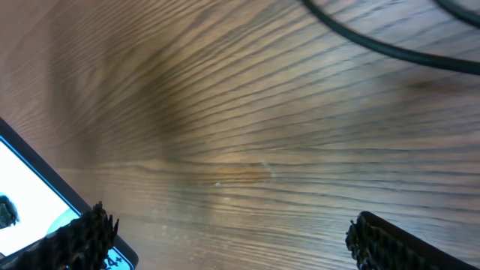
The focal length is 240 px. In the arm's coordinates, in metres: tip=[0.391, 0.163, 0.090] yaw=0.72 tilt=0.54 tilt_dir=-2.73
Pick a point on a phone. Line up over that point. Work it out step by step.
Phone: pixel (49, 205)
Spot straight below the gripper: (305, 150)
Gap right in the image ≈ -0.105 m
Gap up in the image ≈ -0.014 m
Image right, in the arm's axes = (cos(yaw), sin(yaw)) = (cos(0.72), sin(0.72)) = (0.752, 0.659)
Image up, in the arm's axes = (-sin(yaw), cos(yaw)) = (-0.659, 0.752)
Move = gap right × image right + gap up × image up = -0.105 × (0.752, 0.659) + (-0.014) × (-0.659, 0.752) = (-0.070, -0.080) m
Goal = tip + move = (0.391, 0.163) + (-0.070, -0.080) = (0.321, 0.083) m
Distance to move = √((-0.070)² + (-0.080)²) = 0.106 m
Lined up to begin with (within 0.02 m)? 0.106 ≥ 0.02, so no
